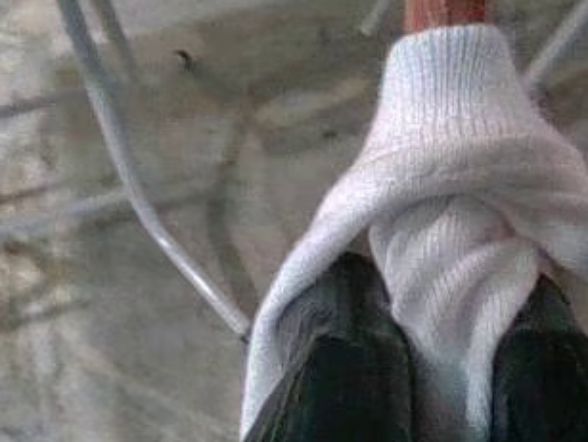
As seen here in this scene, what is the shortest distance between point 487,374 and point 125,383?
3.021 ft

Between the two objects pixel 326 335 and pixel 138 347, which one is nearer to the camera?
pixel 326 335

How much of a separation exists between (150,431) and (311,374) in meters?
0.883

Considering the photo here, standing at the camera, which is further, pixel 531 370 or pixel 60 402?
pixel 60 402

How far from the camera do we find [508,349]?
0.070m

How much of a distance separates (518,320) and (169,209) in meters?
1.053

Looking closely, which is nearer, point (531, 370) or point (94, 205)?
point (531, 370)

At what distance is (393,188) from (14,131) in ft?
4.123

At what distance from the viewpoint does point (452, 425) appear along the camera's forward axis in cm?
6.9

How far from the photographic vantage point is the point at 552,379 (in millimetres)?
64

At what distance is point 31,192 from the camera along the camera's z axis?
116.3 centimetres

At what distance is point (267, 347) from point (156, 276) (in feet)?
3.187

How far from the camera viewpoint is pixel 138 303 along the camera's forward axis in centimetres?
101.6

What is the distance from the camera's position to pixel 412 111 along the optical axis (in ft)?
0.282

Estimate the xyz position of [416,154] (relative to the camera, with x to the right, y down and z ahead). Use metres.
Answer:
(0.013, -0.007, 0.082)

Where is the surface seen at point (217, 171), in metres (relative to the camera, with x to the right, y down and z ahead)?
(-0.109, -0.070, 1.144)

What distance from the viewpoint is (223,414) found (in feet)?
2.963

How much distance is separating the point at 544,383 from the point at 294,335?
0.026 meters

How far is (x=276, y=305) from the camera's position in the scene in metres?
0.085

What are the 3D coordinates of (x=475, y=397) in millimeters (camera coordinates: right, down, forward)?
(17, 16, 70)

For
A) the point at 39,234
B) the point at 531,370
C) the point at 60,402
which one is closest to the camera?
the point at 531,370

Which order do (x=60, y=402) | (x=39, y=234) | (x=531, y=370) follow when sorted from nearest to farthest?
(x=531, y=370) → (x=60, y=402) → (x=39, y=234)

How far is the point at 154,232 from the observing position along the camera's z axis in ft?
3.136
